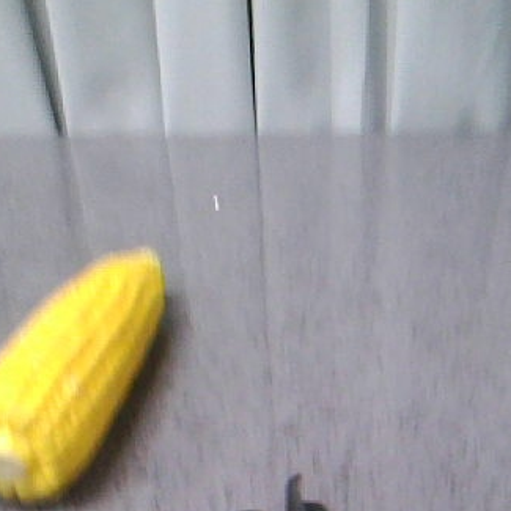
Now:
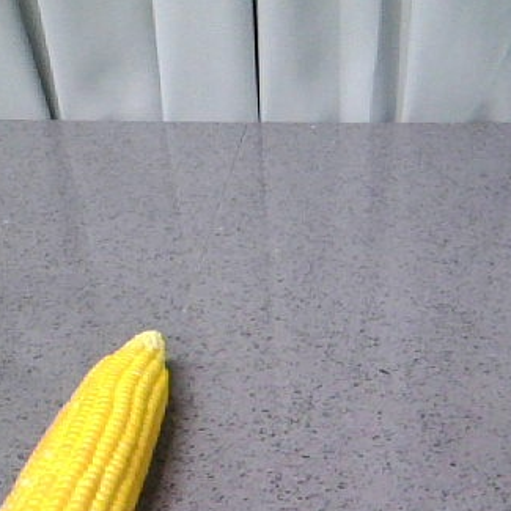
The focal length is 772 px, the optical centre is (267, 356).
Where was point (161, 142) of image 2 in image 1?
[162, 146]
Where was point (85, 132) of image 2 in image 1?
[90, 141]
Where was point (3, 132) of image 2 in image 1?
[12, 142]
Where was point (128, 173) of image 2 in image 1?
[129, 167]
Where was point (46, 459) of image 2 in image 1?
[42, 324]
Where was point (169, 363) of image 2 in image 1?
[165, 294]
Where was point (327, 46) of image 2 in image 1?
[319, 56]
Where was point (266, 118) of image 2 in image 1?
[262, 128]
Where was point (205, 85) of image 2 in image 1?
[204, 97]
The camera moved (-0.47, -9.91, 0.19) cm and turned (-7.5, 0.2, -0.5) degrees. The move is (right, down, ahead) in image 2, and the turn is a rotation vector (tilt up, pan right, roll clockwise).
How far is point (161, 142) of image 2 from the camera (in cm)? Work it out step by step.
Same point in image 1: (162, 146)
Lens distortion: small
With the camera's turn undone = (162, 146) rotated by (7.5, -0.2, 0.5) degrees = (157, 32)
Shift in y = 32 - 142 = -110 px
Pixels from centre = 32 - 356 = -324 px
Depth = (focal length * move down - pixels from centre * move ahead) / shift = (772 * (-9.91) - (-324) * 0.19) / (-110) = (-7650.52 - (-61.56)) / (-110) = -7588.96 / (-110) = 69.0 cm
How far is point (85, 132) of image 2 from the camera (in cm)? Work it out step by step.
Same point in image 1: (90, 141)
Lens distortion: small
With the camera's turn undone = (90, 141) rotated by (7.5, -0.2, 0.5) degrees = (81, 25)
Shift in y = 25 - 132 = -107 px
Pixels from centre = 25 - 356 = -331 px
Depth = (focal length * move down - pixels from centre * move ahead) / shift = (772 * (-9.91) - (-331) * 0.19) / (-107) = (-7650.52 - (-62.89)) / (-107) = -7587.63 / (-107) = 70.9 cm
